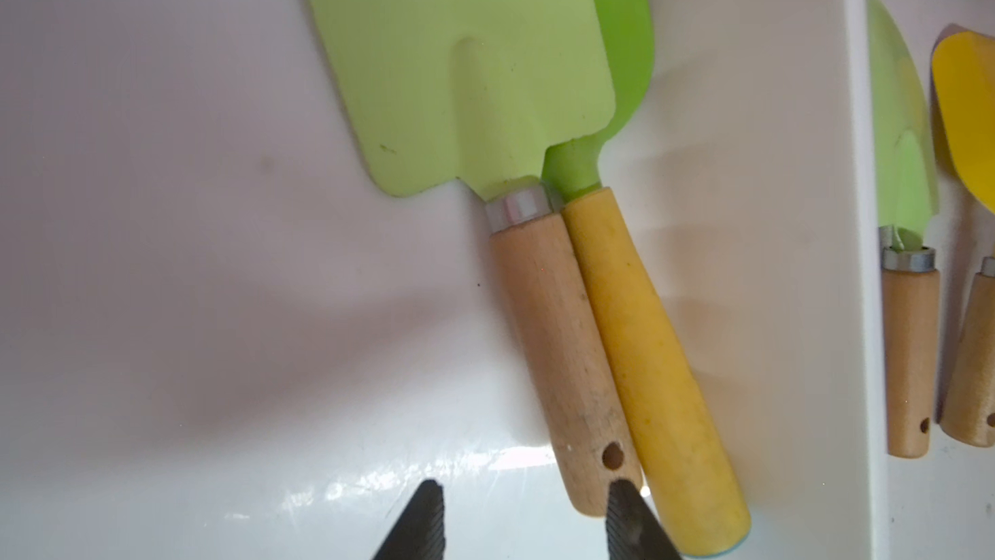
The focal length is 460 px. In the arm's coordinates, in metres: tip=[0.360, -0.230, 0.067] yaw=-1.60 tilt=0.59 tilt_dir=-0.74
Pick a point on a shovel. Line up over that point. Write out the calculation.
Shovel: pixel (981, 86)
Spot straight below the gripper: (463, 425)
Gap right in the image ≈ 0.244 m
Gap up in the image ≈ 0.116 m
Image right, in the arm's axes = (cos(yaw), sin(yaw)) = (cos(-1.60), sin(-1.60)) = (-0.029, -1.000)
Image up, in the arm's axes = (-sin(yaw), cos(yaw)) = (1.000, -0.029)
Move = gap right * image right + gap up * image up = 0.244 * (-0.029, -1.000) + 0.116 * (1.000, -0.029) = (0.109, -0.247) m
Goal = tip + move = (0.360, -0.230) + (0.109, -0.247) = (0.469, -0.477) m
Length of the move = sqrt(0.109^2 + (-0.247)^2) = 0.270 m
Lined up before the move (within 0.02 m)? 0.270 >= 0.02, so no
